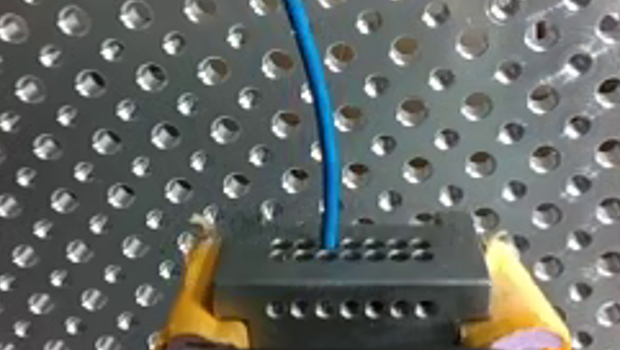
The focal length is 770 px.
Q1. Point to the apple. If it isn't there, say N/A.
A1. N/A

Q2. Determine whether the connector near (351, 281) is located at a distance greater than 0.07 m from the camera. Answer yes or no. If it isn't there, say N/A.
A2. Yes.

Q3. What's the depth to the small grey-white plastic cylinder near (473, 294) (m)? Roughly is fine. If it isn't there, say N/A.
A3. N/A

